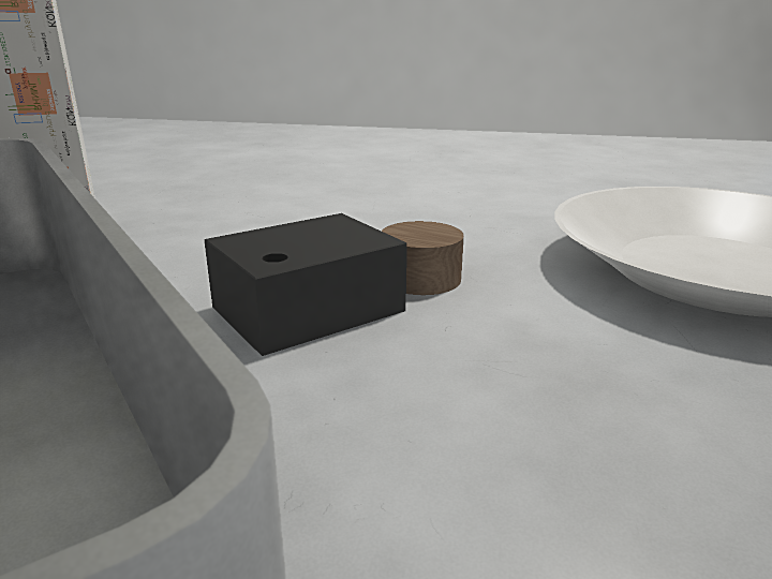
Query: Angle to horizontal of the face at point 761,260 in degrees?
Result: 0°
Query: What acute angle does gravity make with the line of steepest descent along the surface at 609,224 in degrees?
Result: 58°
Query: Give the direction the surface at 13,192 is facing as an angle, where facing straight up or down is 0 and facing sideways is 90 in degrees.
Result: 90°
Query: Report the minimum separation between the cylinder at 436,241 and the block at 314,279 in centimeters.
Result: 0.9 cm
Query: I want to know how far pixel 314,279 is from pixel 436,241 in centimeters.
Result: 7.5 cm
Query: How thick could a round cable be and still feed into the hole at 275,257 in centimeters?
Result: 1.0 cm
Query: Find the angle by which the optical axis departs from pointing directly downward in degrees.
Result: 66°
